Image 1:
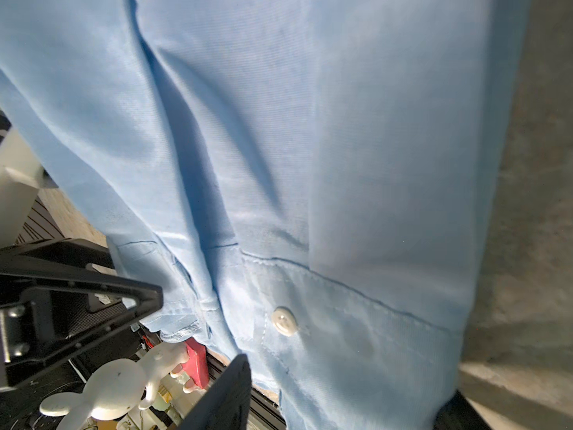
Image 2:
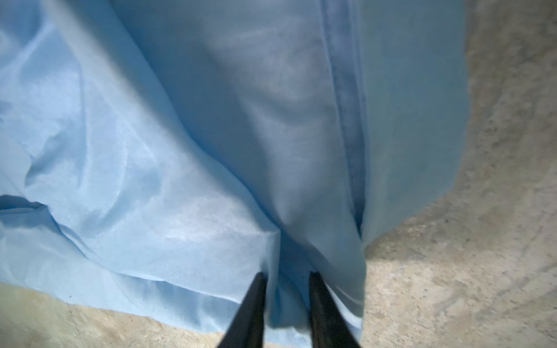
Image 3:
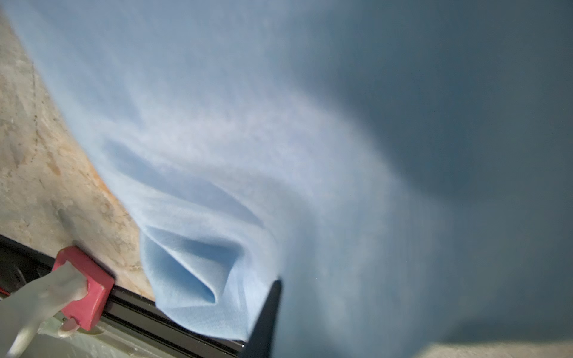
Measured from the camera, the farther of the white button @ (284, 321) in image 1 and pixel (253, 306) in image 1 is pixel (253, 306) in image 1.
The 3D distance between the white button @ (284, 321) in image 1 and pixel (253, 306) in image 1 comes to 2.7 centimeters.
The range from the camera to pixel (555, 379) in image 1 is 5.8 centimeters.
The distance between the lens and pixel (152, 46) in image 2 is 7.3 centimeters.
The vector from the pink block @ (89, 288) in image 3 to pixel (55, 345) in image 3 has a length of 19.7 centimeters.
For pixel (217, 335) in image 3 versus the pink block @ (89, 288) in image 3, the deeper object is the pink block @ (89, 288) in image 3.
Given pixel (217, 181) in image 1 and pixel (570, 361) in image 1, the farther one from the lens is pixel (217, 181) in image 1.
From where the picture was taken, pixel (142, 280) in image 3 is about 16.1 centimeters away.
